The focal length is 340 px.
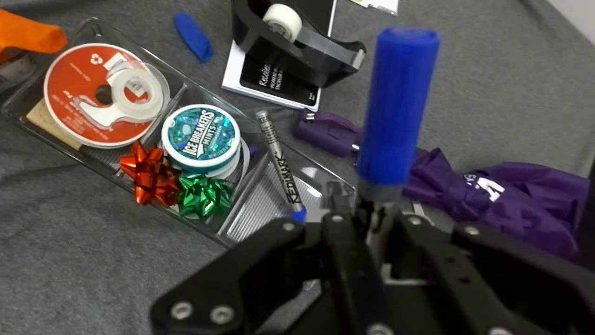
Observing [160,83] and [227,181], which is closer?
[160,83]

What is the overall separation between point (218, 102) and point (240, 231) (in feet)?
0.506

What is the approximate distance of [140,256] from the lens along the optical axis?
362mm

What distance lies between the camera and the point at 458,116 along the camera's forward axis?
53.3 centimetres

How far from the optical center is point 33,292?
328mm

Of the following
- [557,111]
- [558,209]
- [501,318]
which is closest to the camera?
[501,318]

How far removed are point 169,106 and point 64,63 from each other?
99 millimetres

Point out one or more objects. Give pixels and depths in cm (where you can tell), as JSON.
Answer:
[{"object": "clear box", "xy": [248, 216]}, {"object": "silver marker", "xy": [283, 168], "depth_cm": 37.0}]

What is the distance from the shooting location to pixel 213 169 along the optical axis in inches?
13.60

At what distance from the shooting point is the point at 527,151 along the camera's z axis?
0.566 m

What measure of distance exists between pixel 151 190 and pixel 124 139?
0.069m

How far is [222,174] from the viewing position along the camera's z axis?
1.210ft

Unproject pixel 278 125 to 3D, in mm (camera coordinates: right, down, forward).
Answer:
(-23, -55, 434)

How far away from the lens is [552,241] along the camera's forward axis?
0.453 meters

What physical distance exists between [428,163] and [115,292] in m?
0.380

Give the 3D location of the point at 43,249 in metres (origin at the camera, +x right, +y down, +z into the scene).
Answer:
(-0.249, 0.079, 0.336)

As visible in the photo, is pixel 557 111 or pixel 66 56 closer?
pixel 66 56

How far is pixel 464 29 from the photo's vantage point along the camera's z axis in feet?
1.871
